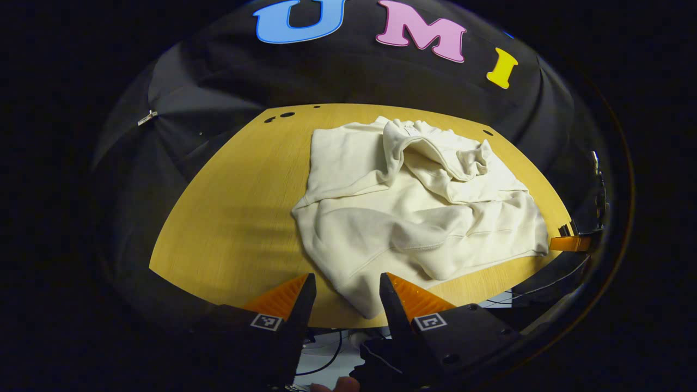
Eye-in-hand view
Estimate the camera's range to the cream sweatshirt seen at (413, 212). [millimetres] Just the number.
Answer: 221
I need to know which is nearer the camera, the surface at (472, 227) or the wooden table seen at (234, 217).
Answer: surface at (472, 227)
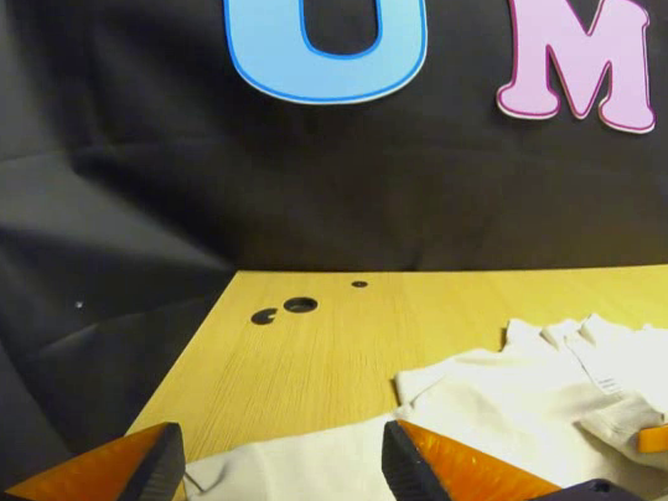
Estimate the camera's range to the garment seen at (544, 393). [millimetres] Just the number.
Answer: 366
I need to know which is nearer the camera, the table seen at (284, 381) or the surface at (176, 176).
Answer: table seen at (284, 381)
